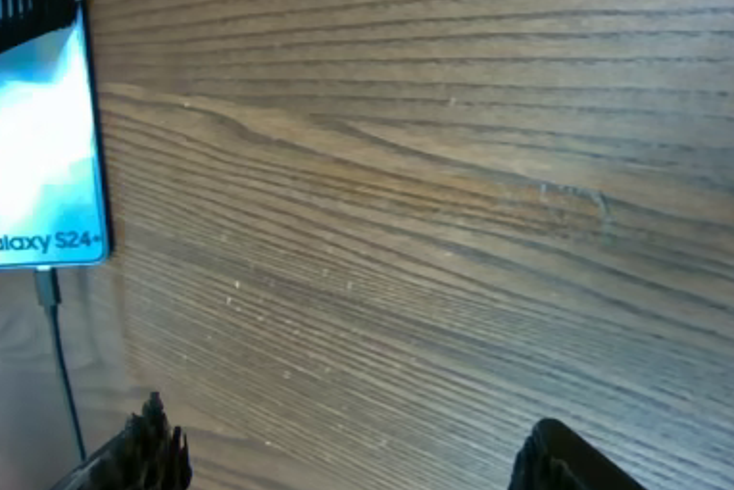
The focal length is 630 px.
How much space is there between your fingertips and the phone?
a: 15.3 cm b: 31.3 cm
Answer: b
